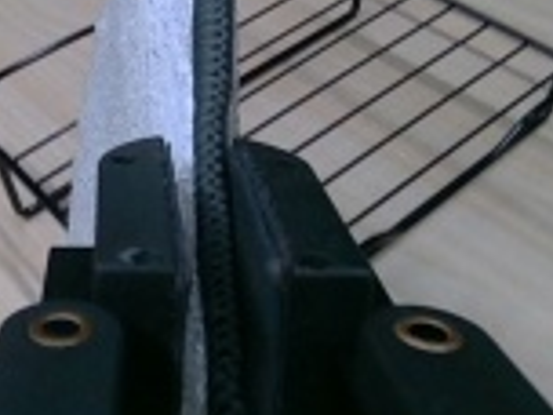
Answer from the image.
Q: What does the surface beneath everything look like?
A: It is a light, pale brown surface with a wood-grain look.
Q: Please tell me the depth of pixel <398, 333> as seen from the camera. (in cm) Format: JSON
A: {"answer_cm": 7.3}
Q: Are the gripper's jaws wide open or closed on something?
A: Closed on something
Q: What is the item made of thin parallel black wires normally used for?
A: Cooling food or holding items
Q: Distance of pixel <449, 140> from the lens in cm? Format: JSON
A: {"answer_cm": 34.3}
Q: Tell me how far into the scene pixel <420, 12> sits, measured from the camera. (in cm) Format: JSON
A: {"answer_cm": 39.8}
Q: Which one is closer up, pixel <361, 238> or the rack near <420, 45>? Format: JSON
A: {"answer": "pixel <361, 238>"}
